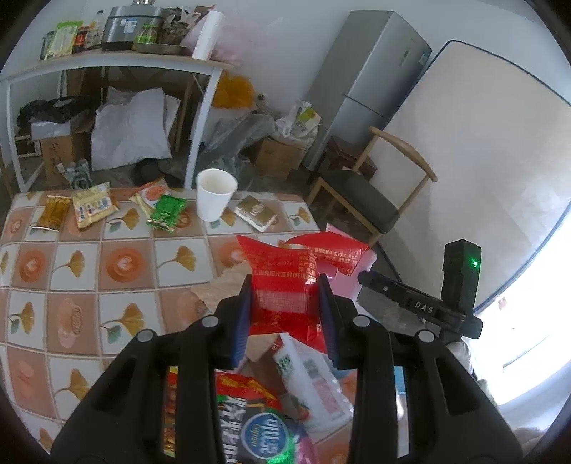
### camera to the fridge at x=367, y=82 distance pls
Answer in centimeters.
132.6

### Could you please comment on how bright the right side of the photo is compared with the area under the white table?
The right side is bright and pale, while the area under the white table is noticeably darker.

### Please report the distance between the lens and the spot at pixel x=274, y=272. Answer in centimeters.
10.8

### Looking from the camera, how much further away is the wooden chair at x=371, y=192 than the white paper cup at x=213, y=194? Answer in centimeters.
70.8

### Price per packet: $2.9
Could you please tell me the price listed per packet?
The listed price is $2.9 per packet.

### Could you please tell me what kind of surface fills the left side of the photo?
A tiled-pattern surface with floral motifs

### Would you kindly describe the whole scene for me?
A dark gripper holds a shiny red packet above a patterned surface, with several colourful packages near the bottom of the view. A white cup and some small packets sit further back on the surface. Behind them are a wooden-framed chair, a tall grey appliance, and a white shelf or table with bags and boxes underneath.

